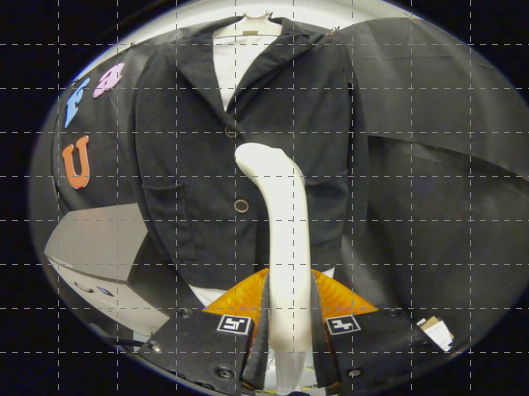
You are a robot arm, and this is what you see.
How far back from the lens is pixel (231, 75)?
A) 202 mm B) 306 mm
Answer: A
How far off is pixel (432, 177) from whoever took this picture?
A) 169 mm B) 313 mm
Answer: B
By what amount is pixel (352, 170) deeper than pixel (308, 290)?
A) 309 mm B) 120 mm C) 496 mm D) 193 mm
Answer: D
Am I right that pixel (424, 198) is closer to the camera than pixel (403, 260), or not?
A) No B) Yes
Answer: B
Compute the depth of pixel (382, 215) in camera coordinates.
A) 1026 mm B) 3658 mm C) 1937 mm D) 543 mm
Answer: D
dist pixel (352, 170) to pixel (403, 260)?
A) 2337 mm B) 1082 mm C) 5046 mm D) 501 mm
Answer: D
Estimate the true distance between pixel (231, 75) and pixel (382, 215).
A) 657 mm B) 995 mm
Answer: A
